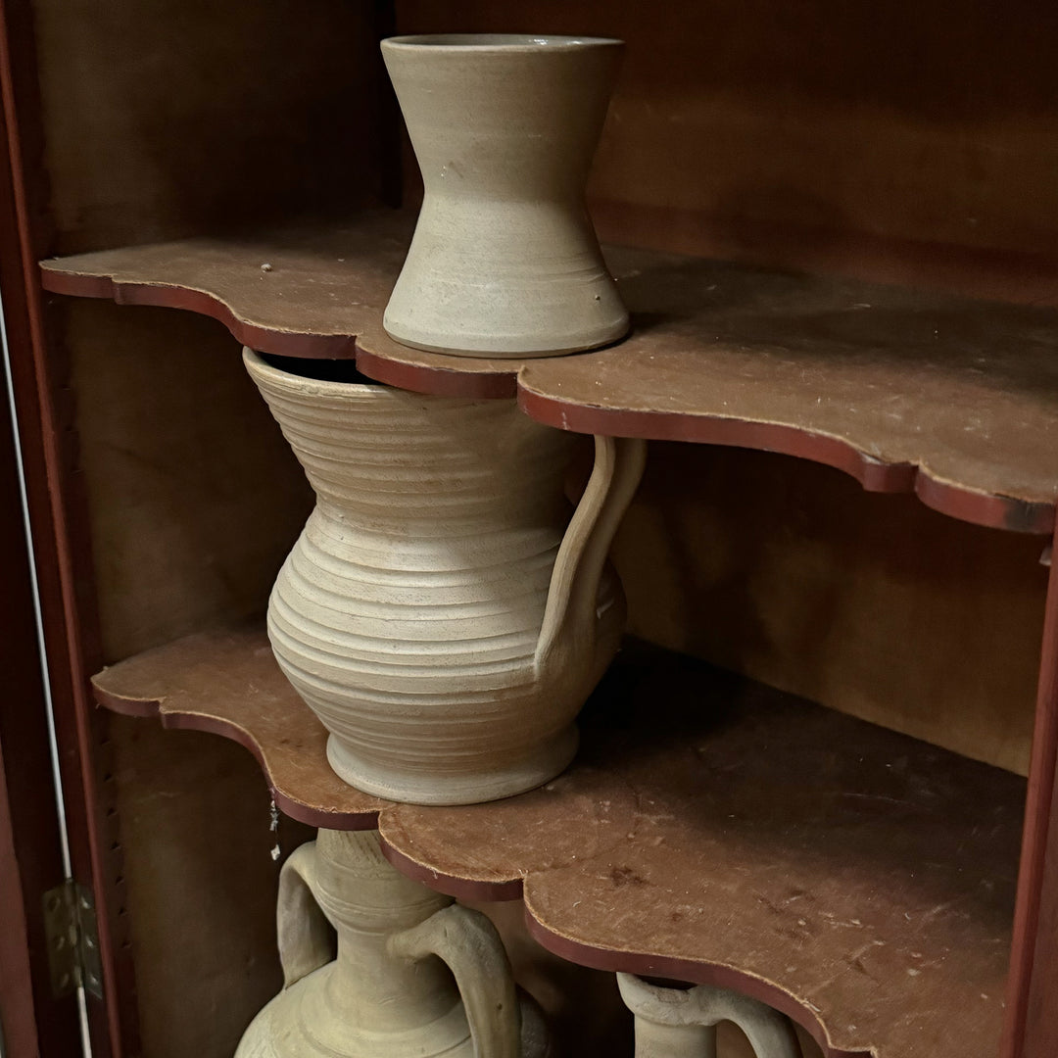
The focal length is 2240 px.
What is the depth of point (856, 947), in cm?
115.5
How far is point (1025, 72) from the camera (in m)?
1.191
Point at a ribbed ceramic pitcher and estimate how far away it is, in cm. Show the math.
Pixel: (442, 583)
Endpoints: (393, 389), (499, 794)
Apparent size = √((499 - 393)² + (794 - 389)²) = 419 px
True size ≈ 22.9 cm
Depth = focal length × true size / apparent size = 2240 × 22.9 / 419 = 122.4 cm
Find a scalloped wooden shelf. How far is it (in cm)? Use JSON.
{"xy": [676, 360], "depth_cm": 112.5}
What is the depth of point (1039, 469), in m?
0.970
